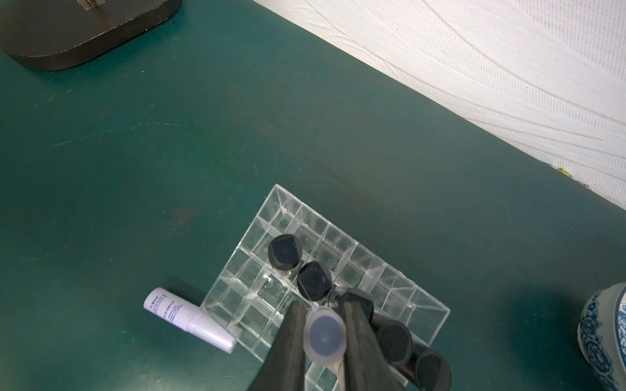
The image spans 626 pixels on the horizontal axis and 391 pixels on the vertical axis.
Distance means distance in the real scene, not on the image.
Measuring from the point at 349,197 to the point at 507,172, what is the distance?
8.30 inches

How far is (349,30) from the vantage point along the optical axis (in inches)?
12.57

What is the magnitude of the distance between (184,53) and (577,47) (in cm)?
45.4

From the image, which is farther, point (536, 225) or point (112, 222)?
point (536, 225)

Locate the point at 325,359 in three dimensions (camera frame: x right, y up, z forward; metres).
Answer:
(0.002, -0.048, 0.067)

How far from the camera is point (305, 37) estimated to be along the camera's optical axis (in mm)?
337

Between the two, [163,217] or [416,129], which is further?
[416,129]

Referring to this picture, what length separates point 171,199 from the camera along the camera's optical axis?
0.747ft

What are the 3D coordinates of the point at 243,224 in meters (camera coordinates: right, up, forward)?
(-0.078, -0.033, 0.226)

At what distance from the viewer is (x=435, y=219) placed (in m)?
0.250

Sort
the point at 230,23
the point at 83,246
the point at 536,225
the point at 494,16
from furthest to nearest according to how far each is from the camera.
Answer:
1. the point at 230,23
2. the point at 536,225
3. the point at 494,16
4. the point at 83,246

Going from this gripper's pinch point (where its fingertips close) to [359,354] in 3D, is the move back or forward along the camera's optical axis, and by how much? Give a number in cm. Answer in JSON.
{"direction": "back", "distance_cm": 3.1}

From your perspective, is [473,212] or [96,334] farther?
[473,212]

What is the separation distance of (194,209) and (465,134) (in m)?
0.344

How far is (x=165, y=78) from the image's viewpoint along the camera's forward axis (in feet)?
0.926

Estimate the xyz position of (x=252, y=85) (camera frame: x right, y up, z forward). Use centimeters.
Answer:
(-9.0, 13.2, 29.3)

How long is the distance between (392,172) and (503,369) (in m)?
0.204

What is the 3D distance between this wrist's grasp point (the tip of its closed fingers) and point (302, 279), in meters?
0.033

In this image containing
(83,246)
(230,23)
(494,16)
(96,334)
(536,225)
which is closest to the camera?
(96,334)

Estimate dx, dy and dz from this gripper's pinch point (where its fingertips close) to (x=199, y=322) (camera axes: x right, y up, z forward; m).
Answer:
(-0.100, -0.051, 0.085)

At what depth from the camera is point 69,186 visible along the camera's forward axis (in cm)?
22.2

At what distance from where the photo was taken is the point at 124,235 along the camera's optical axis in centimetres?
21.1

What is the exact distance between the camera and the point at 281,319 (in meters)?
0.198

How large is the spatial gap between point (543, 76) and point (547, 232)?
0.169 metres

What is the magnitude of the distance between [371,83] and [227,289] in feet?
0.987

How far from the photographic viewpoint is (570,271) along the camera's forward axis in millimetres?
243

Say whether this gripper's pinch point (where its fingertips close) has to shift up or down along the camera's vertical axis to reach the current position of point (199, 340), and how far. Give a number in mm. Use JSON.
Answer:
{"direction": "down", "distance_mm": 69}
